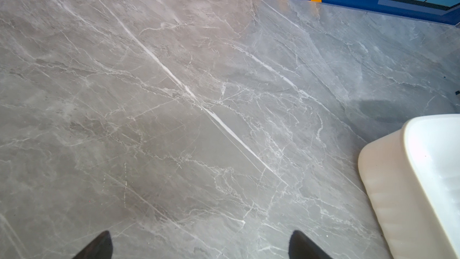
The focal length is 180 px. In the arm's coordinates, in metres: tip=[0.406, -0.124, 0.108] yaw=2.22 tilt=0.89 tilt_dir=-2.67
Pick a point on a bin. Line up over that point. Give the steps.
Bin: at (399, 202)
Going straight down, the gripper lands at: (185, 232)
Offset right in the image: about 0.225 m
Offset up in the image: about 0.025 m
Image right, in the arm's axes = (cos(yaw), sin(yaw)) = (cos(2.22), sin(2.22)) = (-0.605, 0.797)
Image up, in the arm's axes = (-sin(yaw), cos(yaw)) = (-0.797, -0.605)
Move = offset right * image right + offset up * image up = 0.225 * (-0.605, 0.797) + 0.025 * (-0.797, -0.605) = (-0.156, 0.164) m
Target = tip + move = (0.406, -0.124) + (-0.156, 0.164) = (0.250, 0.040) m
Length of the move = sqrt((-0.156)^2 + 0.164^2) = 0.226 m
Lined up before moving (within 0.02 m)? 0.226 >= 0.02, so no
